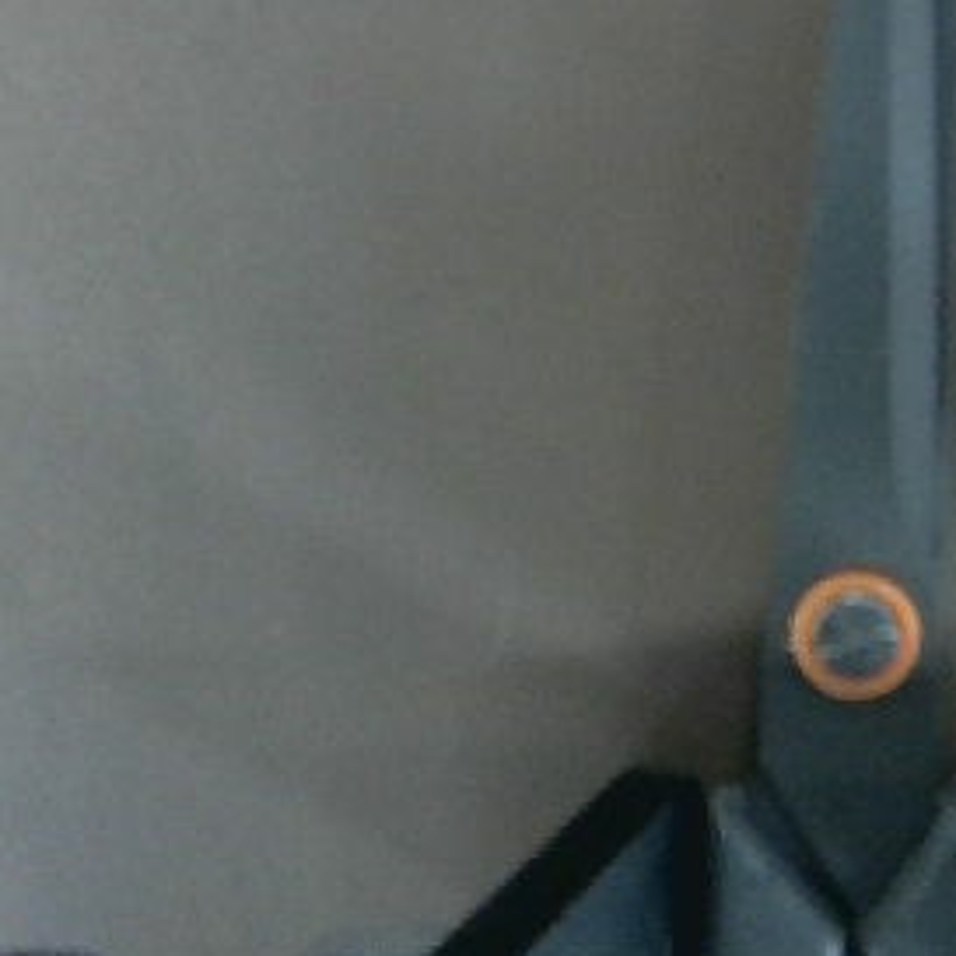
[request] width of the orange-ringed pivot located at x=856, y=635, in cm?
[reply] around 1.1 centimetres
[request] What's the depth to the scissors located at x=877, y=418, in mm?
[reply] around 130 millimetres
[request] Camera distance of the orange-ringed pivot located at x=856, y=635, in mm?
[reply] around 130 millimetres
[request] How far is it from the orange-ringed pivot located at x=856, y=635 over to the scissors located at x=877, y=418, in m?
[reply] around 0.017 metres
